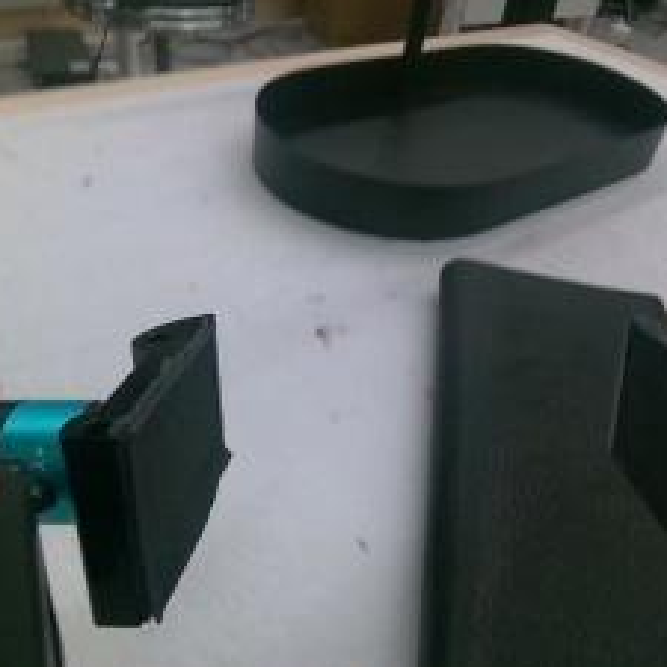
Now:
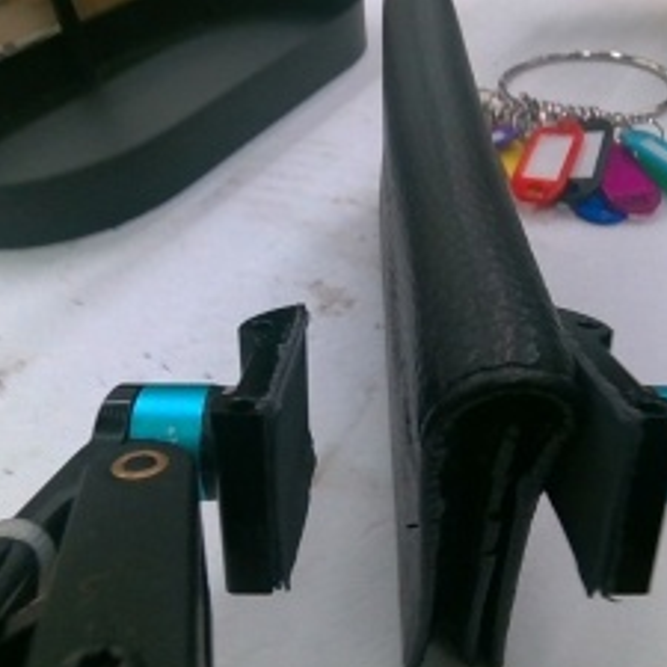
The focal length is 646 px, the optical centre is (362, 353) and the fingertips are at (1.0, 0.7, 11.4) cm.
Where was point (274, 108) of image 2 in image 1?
[571, 188]
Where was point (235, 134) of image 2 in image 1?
[533, 202]
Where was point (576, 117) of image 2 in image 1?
out of view
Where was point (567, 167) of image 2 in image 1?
out of view
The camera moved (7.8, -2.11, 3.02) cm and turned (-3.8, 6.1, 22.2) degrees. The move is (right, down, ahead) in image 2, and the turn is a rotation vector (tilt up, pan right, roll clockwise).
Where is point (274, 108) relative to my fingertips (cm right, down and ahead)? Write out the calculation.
In image 1: (571, 188)
Lens distortion: small
Without the rotation = (571, 188) rotated by (3.8, -6.1, -22.2) degrees = (418, 93)
Shift in x = 418 − 274 = 144 px
Pixels from centre = 418 − 362 = 56 px
Depth = (focal length × move right − pixels from centre × move ahead) ÷ shift = (646 × 7.8 − 56 × 3.02) ÷ 144 = (5038.8 − 169.12) ÷ 144 = 4869.68 ÷ 144 = 33.8 cm
Right of the camera = (x − centre x) × depth ÷ focal length = (274 − 362) × 33.8 ÷ 646 = -4.6 cm
Down from the camera = (y − centre y) × depth ÷ focal length = (108 − 353) × 33.8 ÷ 646 = -12.8 cm
Offset = (right, down, depth) − fingertips = (-4.6, -12.8, 33.8) − (1.0, 0.7, 11.4) = (-5.6, -13.5, 22.4) cm
Is that point where the fingertips would close? no
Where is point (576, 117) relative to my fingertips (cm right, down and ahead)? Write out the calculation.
In image 1: out of view, so can't triangulate
Depth ≈ 28.6 cm
Right of the camera = (x − centre x) × depth ÷ focal length = (576 − 362) × 28.6 ÷ 646 = 9.5 cm
Down from the camera = (y − centre y) × depth ÷ focal length = (117 − 353) × 28.6 ÷ 646 = -10.4 cm
Offset = (right, down, depth) − fingertips = (9.5, -10.4, 28.6) − (1.0, 0.7, 11.4) = (8.5, -11.1, 17.2) cm
Is that point where the fingertips would close? no
